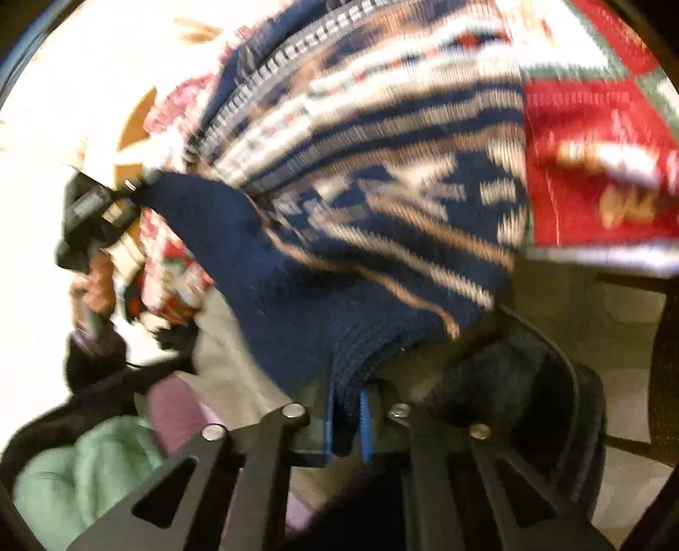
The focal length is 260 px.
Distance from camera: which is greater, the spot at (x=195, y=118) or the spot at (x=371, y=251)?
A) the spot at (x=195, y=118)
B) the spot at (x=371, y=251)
A
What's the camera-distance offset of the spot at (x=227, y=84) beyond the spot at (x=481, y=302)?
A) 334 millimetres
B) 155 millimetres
B
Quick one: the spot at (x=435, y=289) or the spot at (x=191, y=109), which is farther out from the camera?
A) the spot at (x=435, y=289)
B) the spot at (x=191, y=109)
B
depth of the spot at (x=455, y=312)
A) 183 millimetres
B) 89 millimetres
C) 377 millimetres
B
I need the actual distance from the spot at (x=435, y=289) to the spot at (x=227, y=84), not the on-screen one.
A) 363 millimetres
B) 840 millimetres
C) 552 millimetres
A
